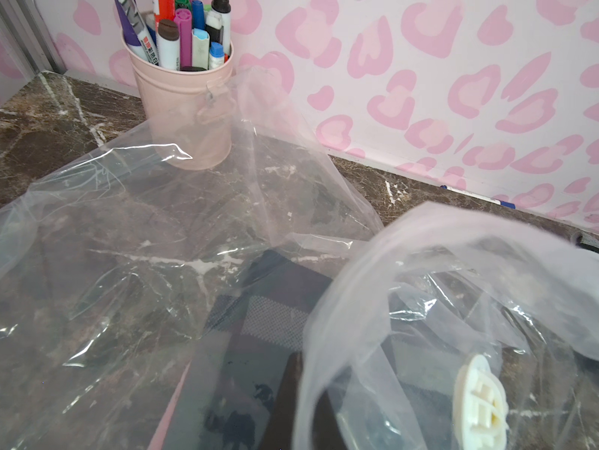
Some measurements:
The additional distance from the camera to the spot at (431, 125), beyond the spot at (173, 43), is 17.5 centimeters.
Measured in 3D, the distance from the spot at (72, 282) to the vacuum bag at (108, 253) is 3.4 centimeters.
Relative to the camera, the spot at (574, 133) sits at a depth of 35.6 centimeters.
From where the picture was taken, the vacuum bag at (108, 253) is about 24.2 centimeters away.
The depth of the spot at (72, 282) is 22.4 centimeters.
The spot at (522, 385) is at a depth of 27.8 centimeters.
